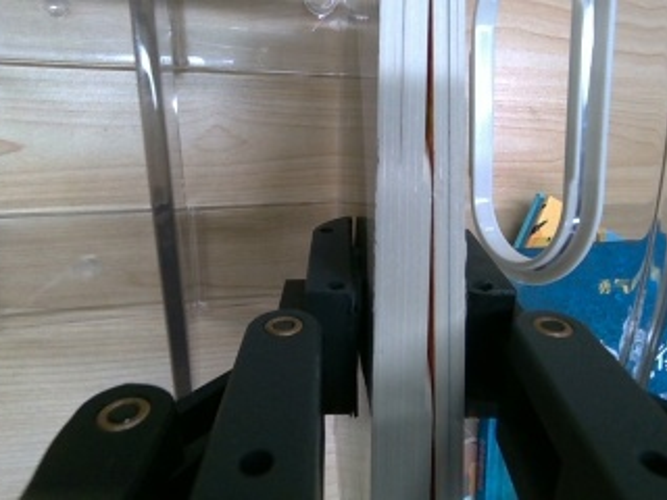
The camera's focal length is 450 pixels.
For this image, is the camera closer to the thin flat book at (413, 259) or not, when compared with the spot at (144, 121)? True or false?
true
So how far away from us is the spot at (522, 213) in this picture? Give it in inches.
approx. 9.4 inches
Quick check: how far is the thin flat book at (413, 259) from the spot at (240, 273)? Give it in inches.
approx. 5.7 inches
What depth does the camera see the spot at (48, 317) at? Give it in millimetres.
approx. 186 millimetres
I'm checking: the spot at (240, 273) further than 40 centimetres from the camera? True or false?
false
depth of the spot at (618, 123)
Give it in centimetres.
approx. 24.8 centimetres
